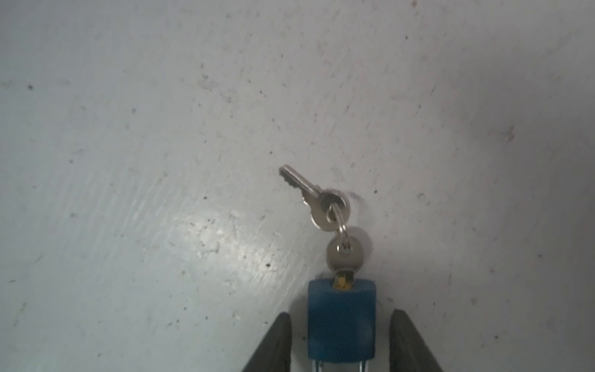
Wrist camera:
- How much distance separates the camera from the surface at <321, 202>?
- 3.7 inches
- What's the distance from my viewpoint to the spare key at <311, 191>?
- 3.8 inches
- Quick one: depth of the white table at <106, 105>?
- 4.3 inches
- the depth at the surface at <197, 328>?
- 4.2 inches
- what depth is the silver key at <348, 254> at
- 3.6 inches
